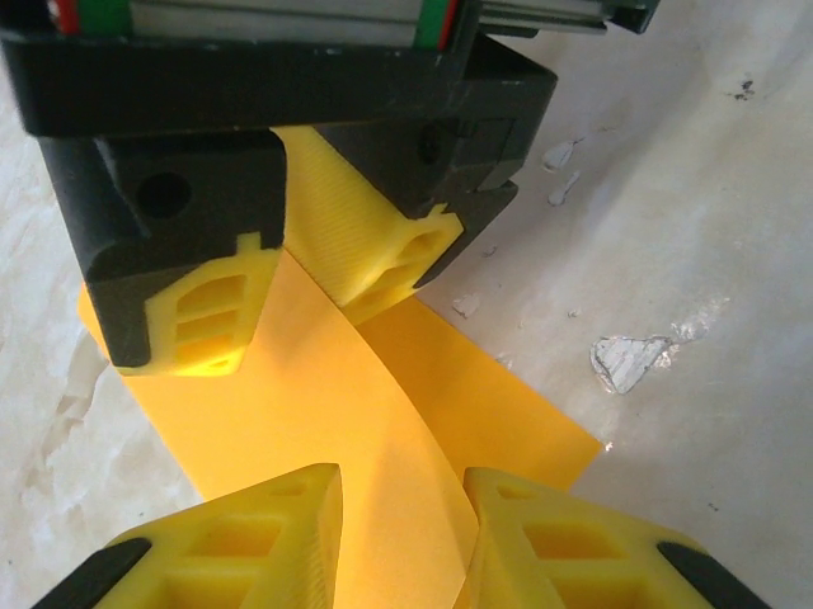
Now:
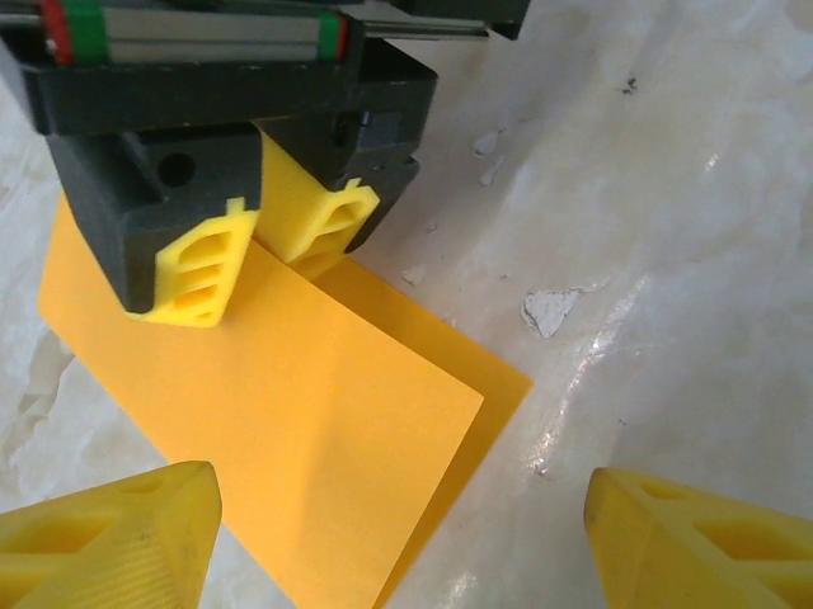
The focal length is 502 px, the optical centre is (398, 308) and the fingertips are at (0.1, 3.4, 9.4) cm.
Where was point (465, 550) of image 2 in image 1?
out of view
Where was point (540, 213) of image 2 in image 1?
[621, 243]
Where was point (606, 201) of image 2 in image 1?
[706, 232]
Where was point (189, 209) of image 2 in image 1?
[183, 248]
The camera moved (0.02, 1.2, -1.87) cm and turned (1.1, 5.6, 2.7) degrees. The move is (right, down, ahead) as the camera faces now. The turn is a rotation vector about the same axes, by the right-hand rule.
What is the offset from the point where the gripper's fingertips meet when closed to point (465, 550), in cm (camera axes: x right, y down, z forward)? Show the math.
In image 1: out of view, so can't triangulate
Estimated depth ≈ 13.9 cm
Right of the camera = (x - centre x) * depth / focal length = (465 - 398) * 13.9 / 502 = 1.9 cm
Down from the camera = (y - centre y) * depth / focal length = (550 - 308) * 13.9 / 502 = 6.7 cm
Offset = (right, down, depth) - fingertips = (1.9, 6.7, 13.9) - (0.1, 3.4, 9.4) = (1.8, 3.3, 4.5) cm
Is that point where the fingertips would close? no
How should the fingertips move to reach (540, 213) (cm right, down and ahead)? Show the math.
In image 1: (621, 243)
Lens distortion: small
Corrected for the turn = (621, 243) rotated by (-1.1, -5.6, -2.7) degrees = (561, 246)
Shift in y = 246 - 213 = 33 px
Pixels from centre = 246 - 308 = -62 px
Depth = (focal length * move down - pixels from centre * move ahead) / shift = (502 * 1.2 - (-62) * (-1.87)) / 33 = (602.4 - 115.94) / 33 = 486.46 / 33 = 14.7 cm
Right of the camera = (x - centre x) * depth / focal length = (540 - 398) * 14.7 / 502 = 4.2 cm
Down from the camera = (y - centre y) * depth / focal length = (213 - 308) * 14.7 / 502 = -2.8 cm
Offset = (right, down, depth) - fingertips = (4.2, -2.8, 14.7) - (0.1, 3.4, 9.4) = (4.1, -6.2, 5.3) cm
Is that point where the fingertips would close? no
